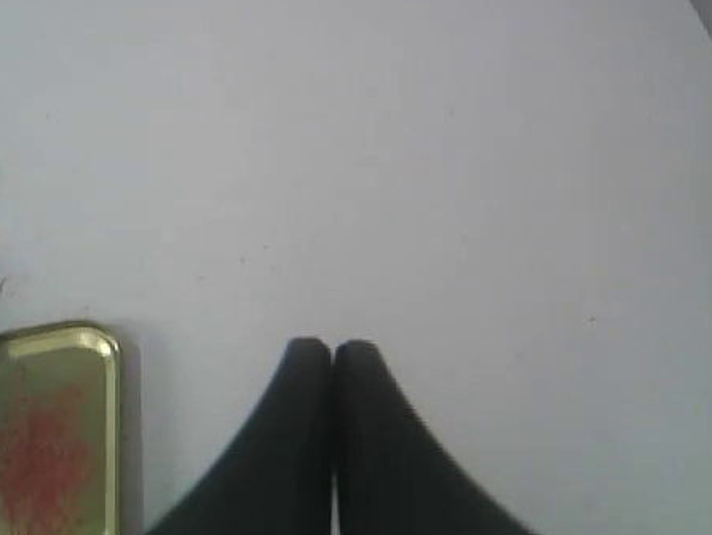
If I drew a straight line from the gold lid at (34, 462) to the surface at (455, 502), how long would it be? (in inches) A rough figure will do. 15 inches
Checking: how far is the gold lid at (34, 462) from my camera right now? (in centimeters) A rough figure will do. 40 centimeters
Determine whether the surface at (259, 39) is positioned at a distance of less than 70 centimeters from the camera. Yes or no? yes
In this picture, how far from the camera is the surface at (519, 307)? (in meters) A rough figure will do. 0.42 meters
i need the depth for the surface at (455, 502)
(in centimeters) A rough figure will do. 7 centimeters
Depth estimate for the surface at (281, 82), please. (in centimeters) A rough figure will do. 50 centimeters
